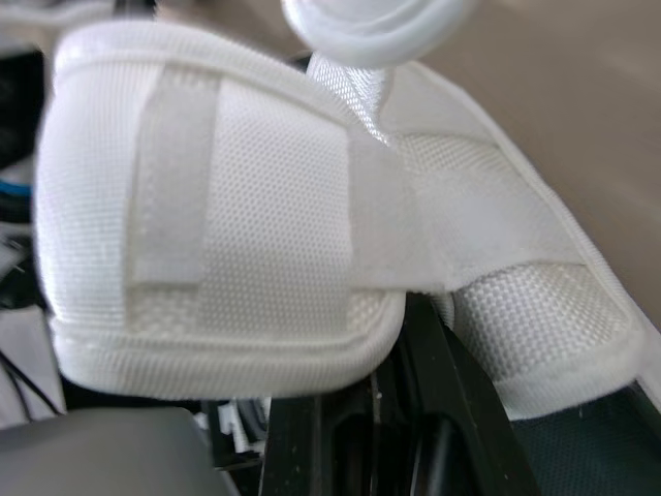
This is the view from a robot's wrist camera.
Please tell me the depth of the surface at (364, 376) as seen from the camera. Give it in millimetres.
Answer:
about 60 mm
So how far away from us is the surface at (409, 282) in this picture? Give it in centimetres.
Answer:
about 6.9 cm
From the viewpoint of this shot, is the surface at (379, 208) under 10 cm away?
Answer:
yes
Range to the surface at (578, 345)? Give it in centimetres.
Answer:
about 6.7 cm
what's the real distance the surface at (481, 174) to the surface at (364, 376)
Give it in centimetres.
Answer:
about 5.5 cm
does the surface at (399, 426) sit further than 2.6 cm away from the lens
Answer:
yes
